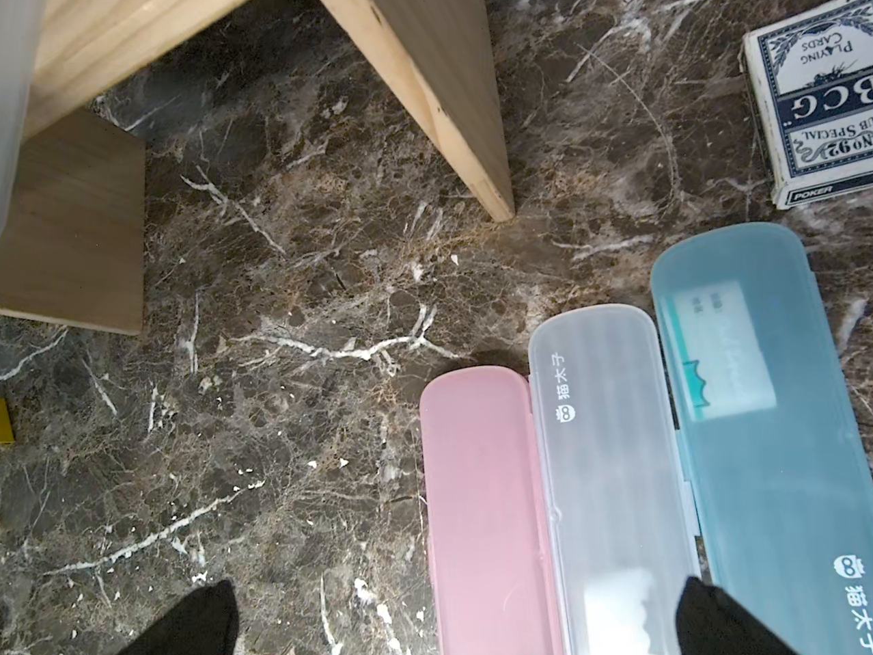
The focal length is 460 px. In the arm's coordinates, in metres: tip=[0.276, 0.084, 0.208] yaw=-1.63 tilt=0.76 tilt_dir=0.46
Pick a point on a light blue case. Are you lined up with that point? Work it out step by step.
Light blue case: pixel (796, 539)
Going straight down, the gripper lands at: (593, 496)
Gap right in the picture ≈ 0.093 m
Gap up in the picture ≈ -0.013 m
Picture right, in the arm's axes = (cos(yaw), sin(yaw)) = (cos(-1.63), sin(-1.63)) = (-0.059, -0.998)
Picture up, in the arm's axes = (-sin(yaw), cos(yaw)) = (0.998, -0.059)
Move = gap right × picture right + gap up × picture up = 0.093 × (-0.059, -0.998) + (-0.013) × (0.998, -0.059) = (-0.018, -0.092) m
Target = tip + move = (0.276, 0.084) + (-0.018, -0.092) = (0.258, -0.008) m
Distance to move = √((-0.018)² + (-0.092)²) = 0.094 m
Lined up (within 0.02 m)? 0.094 ≥ 0.02, so no
